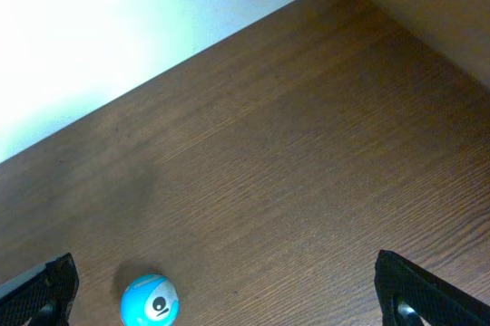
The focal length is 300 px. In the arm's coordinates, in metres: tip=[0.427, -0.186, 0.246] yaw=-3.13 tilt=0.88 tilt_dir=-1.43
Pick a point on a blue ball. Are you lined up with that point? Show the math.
Blue ball: at (148, 303)
Where the gripper would land, going straight down: (255, 290)
Gap right in the image ≈ -0.100 m
Gap up in the image ≈ -0.013 m
Image right, in the arm's axes = (cos(yaw), sin(yaw)) = (cos(-3.13), sin(-3.13)) = (-1.000, -0.012)
Image up, in the arm's axes = (-sin(yaw), cos(yaw)) = (0.012, -1.000)
Move = gap right × image right + gap up × image up = -0.100 × (-1.000, -0.012) + (-0.013) × (0.012, -1.000) = (0.100, 0.014) m
Target = tip + move = (0.427, -0.186) + (0.100, 0.014) = (0.527, -0.172) m
Distance to move = √(0.100² + 0.014²) = 0.101 m
Lined up (within 0.02 m)? 0.101 ≥ 0.02, so no
